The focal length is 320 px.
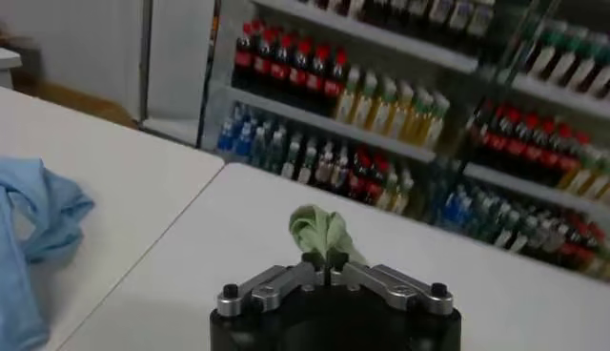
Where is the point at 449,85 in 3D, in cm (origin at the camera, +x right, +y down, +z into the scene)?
(60.6, -40.0, 131.4)

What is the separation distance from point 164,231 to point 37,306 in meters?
0.14

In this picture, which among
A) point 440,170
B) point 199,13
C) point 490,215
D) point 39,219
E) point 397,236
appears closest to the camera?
point 39,219

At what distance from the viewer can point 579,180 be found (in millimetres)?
1247

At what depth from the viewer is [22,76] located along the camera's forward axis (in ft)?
6.55

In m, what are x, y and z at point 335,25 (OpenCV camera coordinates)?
(0.109, -0.550, 1.110)

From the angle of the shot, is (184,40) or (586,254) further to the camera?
(184,40)

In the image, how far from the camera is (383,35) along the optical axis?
3.607ft

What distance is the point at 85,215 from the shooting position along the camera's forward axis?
390 mm

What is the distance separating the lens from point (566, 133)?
47.47 inches

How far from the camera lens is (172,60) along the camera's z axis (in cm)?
185.9

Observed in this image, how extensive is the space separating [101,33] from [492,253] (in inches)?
88.41

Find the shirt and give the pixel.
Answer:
(321, 232)

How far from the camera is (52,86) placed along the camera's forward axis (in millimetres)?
2017

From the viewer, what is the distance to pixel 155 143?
0.56 metres

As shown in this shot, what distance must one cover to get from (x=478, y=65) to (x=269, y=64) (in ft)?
2.50

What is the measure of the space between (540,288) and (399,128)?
0.82m

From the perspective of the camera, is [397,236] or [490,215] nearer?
[397,236]
